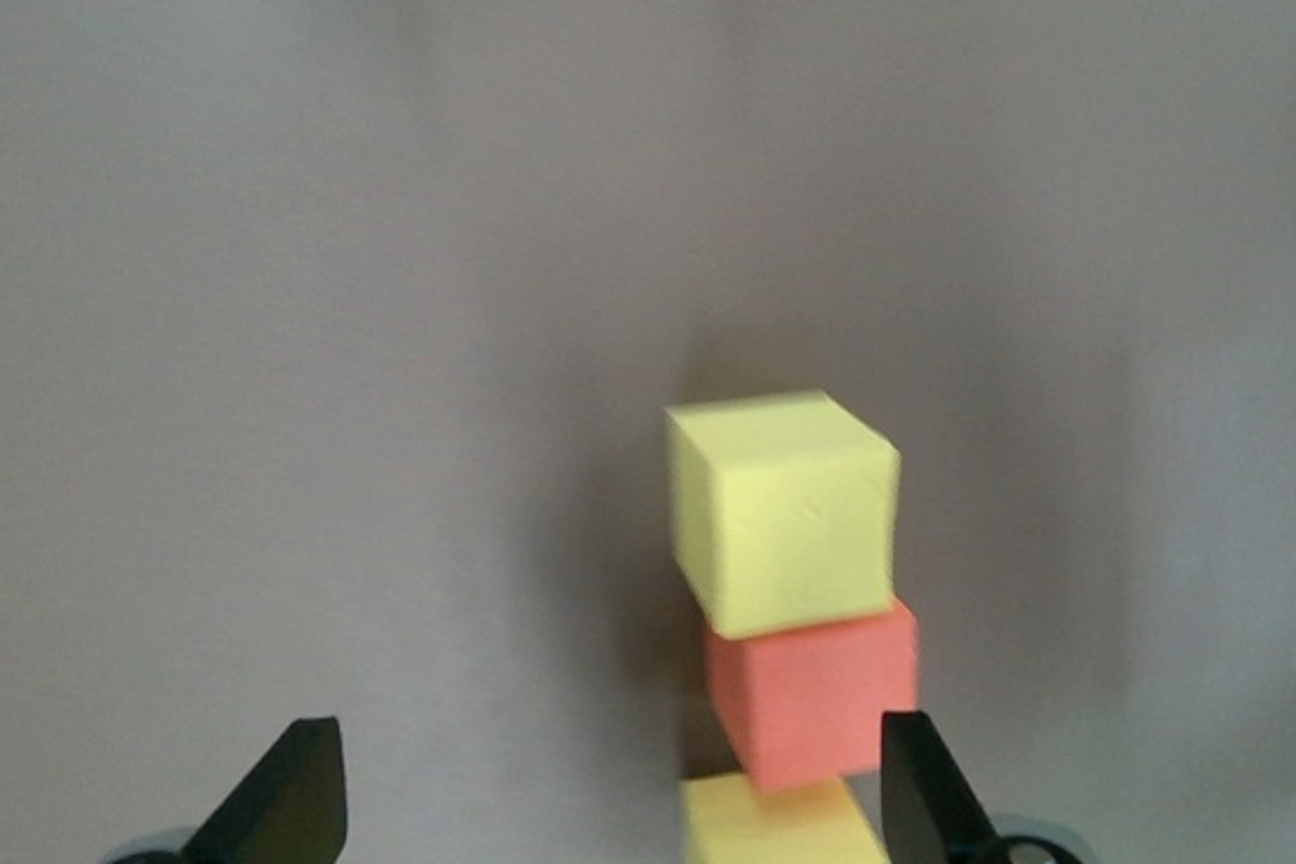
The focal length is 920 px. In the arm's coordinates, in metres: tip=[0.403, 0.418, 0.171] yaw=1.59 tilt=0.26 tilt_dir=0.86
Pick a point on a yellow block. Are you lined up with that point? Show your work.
Yellow block: pixel (785, 486)
Spot straight below the gripper: (541, 432)
Gap right in the image ≈ 0.071 m
Gap up in the image ≈ -0.003 m
Image right, in the arm's axes = (cos(yaw), sin(yaw)) = (cos(1.59), sin(1.59)) = (-0.019, 1.000)
Image up, in the arm's axes = (-sin(yaw), cos(yaw)) = (-1.000, -0.019)
Move = gap right · image right + gap up · image up = 0.071 · (-0.019, 1.000) + (-0.003) · (-1.000, -0.019) = (0.002, 0.071) m
Target = tip + move = (0.403, 0.418) + (0.002, 0.071) = (0.405, 0.489) m
Length of the move = √(0.002² + 0.071²) = 0.071 m
Lined up (within 0.02 m)? 0.071 ≥ 0.02, so no
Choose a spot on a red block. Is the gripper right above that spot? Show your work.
Red block: pixel (799, 698)
Spot straight below the gripper: (541, 432)
Gap right in the image ≈ 0.076 m
Gap up in the image ≈ -0.075 m
Image right, in the arm's axes = (cos(yaw), sin(yaw)) = (cos(1.59), sin(1.59)) = (-0.019, 1.000)
Image up, in the arm's axes = (-sin(yaw), cos(yaw)) = (-1.000, -0.019)
Move = gap right · image right + gap up · image up = 0.076 · (-0.019, 1.000) + (-0.075) · (-1.000, -0.019) = (0.074, 0.077) m
Target = tip + move = (0.403, 0.418) + (0.074, 0.077) = (0.477, 0.495) m
Length of the move = √(0.074² + 0.077²) = 0.107 m
Lined up (within 0.02 m)? 0.107 ≥ 0.02, so no
